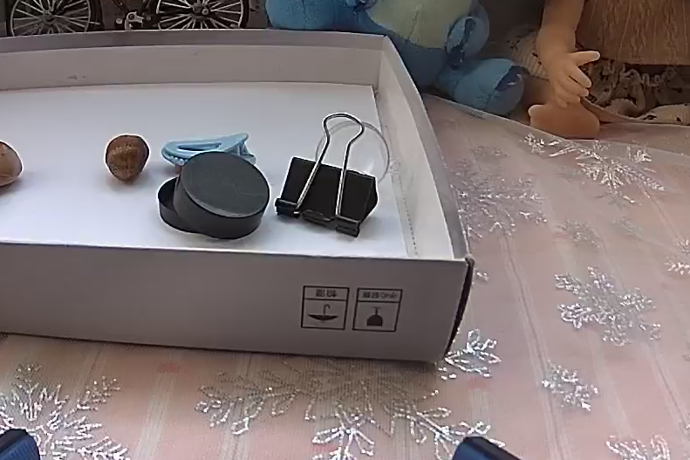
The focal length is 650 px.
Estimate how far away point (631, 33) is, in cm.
32.4
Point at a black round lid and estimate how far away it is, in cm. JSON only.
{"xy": [222, 193], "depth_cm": 22.6}
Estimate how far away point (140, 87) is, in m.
0.356
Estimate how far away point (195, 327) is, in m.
0.179
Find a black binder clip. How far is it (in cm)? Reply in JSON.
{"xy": [319, 193], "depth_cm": 23.5}
